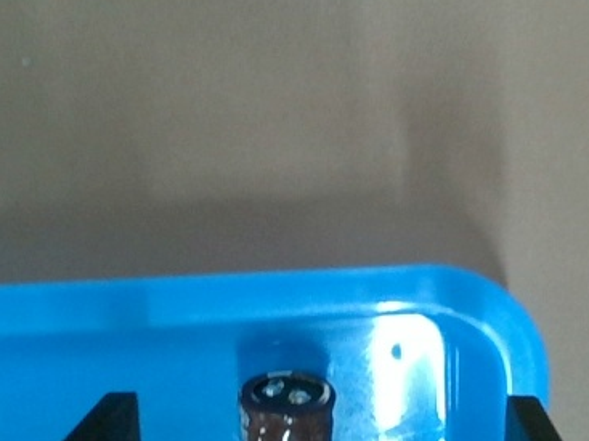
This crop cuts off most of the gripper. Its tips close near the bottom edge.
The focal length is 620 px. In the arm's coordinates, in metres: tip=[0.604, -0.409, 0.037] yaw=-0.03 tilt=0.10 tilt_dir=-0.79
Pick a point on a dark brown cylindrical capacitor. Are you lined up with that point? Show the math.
Dark brown cylindrical capacitor: at (286, 404)
Going straight down, the gripper lands at: (321, 383)
Offset right in the image: about -0.010 m
Offset up in the image: about -0.003 m
Image right, in the arm's axes = (cos(yaw), sin(yaw)) = (cos(-0.03), sin(-0.03)) = (1.000, -0.030)
Image up, in the arm's axes = (-sin(yaw), cos(yaw)) = (0.030, 1.000)
Move = offset right * image right + offset up * image up = -0.010 * (1.000, -0.030) + (-0.003) * (0.030, 1.000) = (-0.010, -0.003) m
Target = tip + move = (0.604, -0.409) + (-0.010, -0.003) = (0.594, -0.412) m
Distance to move = sqrt((-0.010)^2 + (-0.003)^2) = 0.010 m
Lined up (within 0.02 m)? 0.010 < 0.02, so yes
